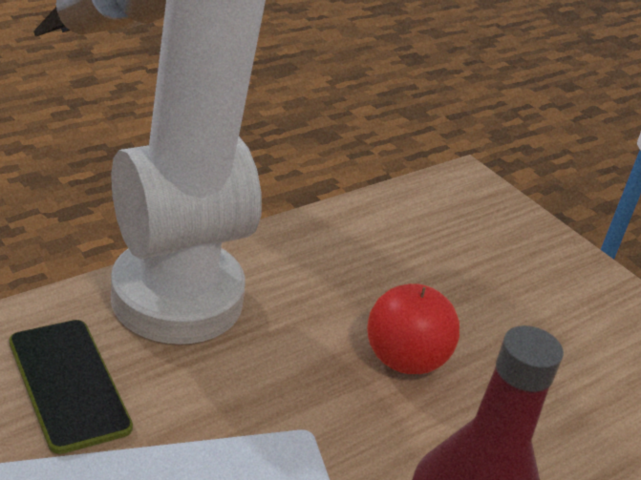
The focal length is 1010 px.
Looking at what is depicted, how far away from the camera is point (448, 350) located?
0.882 m

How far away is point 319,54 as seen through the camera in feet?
9.017

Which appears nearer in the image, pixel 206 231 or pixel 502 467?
pixel 502 467

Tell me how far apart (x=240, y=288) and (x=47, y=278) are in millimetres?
1029

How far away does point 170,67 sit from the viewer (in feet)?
2.468

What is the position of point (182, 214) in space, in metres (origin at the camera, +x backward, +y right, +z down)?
(-0.826, -0.113, -0.021)

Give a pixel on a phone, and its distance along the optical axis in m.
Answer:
[70, 386], 0.830 m

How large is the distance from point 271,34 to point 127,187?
2.030 metres

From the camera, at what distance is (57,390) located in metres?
0.825

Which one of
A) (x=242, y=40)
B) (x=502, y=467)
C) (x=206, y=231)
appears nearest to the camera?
(x=502, y=467)

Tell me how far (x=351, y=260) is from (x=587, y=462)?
312 millimetres

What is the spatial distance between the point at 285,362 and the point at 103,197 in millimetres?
1268

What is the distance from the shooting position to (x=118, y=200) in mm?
875

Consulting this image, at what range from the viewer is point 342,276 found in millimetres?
1014

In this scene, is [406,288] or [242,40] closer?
[242,40]

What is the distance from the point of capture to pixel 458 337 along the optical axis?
89.4cm

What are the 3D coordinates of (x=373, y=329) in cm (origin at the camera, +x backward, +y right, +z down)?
(-88.8, 4.7, 7.9)

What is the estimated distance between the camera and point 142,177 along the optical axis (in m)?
0.813
